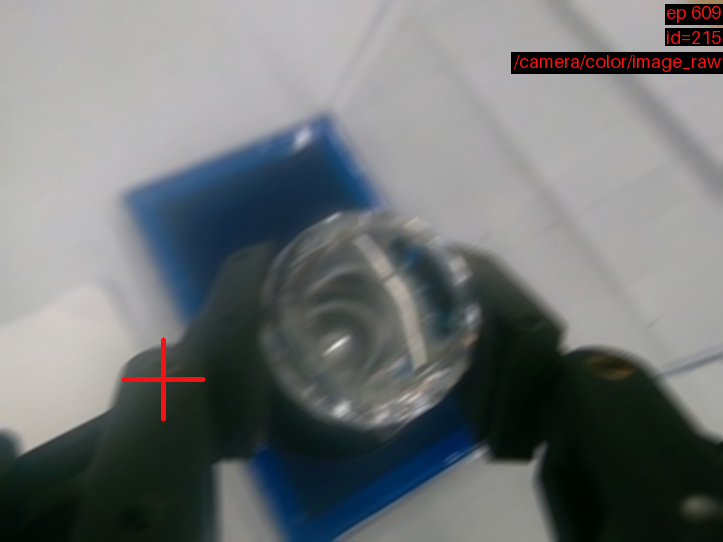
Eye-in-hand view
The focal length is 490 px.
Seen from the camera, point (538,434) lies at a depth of 8.3 cm.
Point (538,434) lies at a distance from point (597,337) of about 13.0 cm.
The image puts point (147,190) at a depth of 17.0 cm.
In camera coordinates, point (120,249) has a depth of 17.6 cm.
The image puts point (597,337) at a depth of 19.7 cm.
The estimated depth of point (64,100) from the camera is 19.4 cm.
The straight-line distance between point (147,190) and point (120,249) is 2.5 cm.
